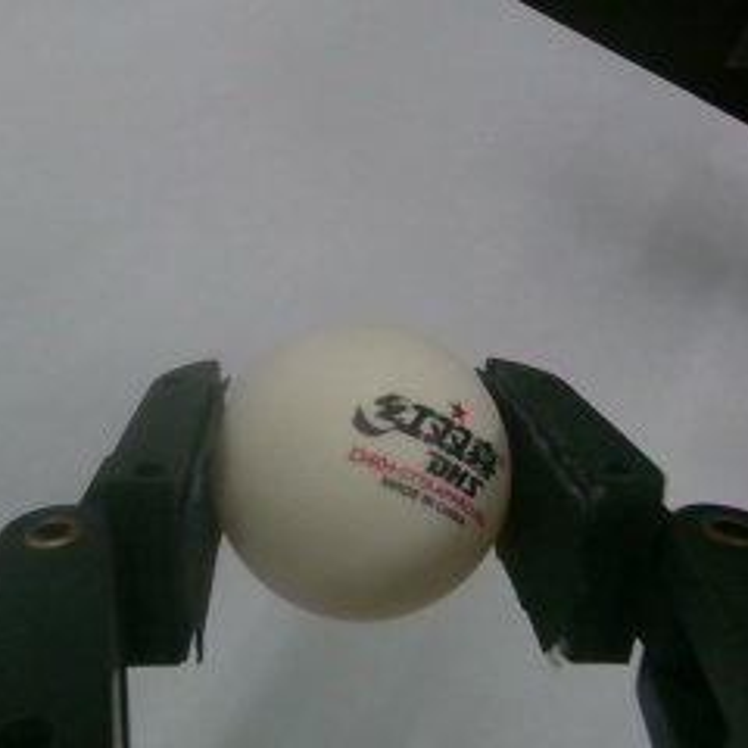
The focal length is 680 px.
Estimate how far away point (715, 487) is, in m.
0.252
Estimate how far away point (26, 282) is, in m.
0.234
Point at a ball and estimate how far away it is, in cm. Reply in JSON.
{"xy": [363, 469], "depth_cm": 7.0}
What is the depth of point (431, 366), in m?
0.076
